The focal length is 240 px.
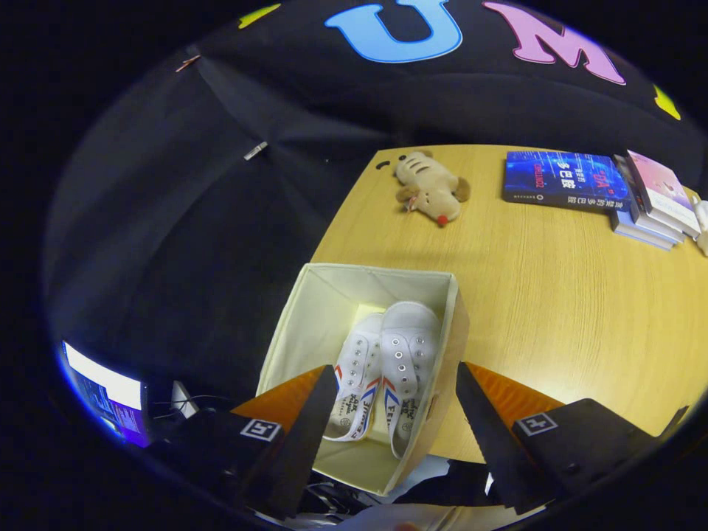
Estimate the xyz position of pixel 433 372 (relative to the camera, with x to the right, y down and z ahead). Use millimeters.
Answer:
(63, 103, 177)

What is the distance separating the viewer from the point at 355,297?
390 millimetres

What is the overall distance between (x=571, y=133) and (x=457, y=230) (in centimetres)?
51.8

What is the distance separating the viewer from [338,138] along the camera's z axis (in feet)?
2.624

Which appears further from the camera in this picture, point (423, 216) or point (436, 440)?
point (423, 216)

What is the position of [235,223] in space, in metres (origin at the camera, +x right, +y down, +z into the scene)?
(-0.420, -0.167, 0.769)

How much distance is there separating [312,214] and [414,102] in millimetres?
641

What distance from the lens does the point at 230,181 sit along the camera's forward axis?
2.396ft

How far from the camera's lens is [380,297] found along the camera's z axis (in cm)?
35.0

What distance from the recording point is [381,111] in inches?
24.41

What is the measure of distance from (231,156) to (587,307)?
107.1 centimetres

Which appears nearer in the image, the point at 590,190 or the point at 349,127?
the point at 590,190

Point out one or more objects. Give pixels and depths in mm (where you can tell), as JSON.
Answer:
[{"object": "lit screen", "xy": [107, 394]}, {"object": "tan plush toy", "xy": [431, 188], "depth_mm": 443}, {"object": "blue book", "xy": [563, 181], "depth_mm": 308}, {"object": "wooden table", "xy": [567, 310], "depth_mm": 251}, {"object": "open cream fabric storage box", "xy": [318, 295], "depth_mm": 347}]

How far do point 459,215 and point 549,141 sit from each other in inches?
17.23

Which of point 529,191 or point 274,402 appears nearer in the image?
point 274,402

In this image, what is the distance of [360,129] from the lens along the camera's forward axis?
730 millimetres

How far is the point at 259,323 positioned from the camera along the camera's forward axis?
33.11 inches

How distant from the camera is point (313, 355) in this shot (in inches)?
12.98
